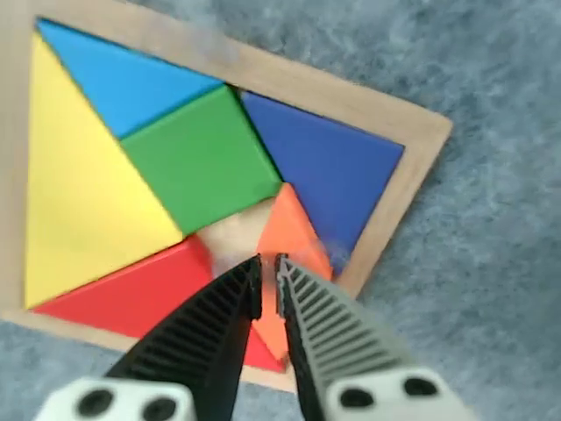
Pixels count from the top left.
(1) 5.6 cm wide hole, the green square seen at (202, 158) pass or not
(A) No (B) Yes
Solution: B
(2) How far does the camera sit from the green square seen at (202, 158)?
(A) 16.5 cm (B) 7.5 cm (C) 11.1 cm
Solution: C
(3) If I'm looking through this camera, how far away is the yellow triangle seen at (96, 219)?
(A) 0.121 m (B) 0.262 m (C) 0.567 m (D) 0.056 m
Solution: A
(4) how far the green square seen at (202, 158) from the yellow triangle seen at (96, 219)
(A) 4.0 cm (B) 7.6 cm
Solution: A
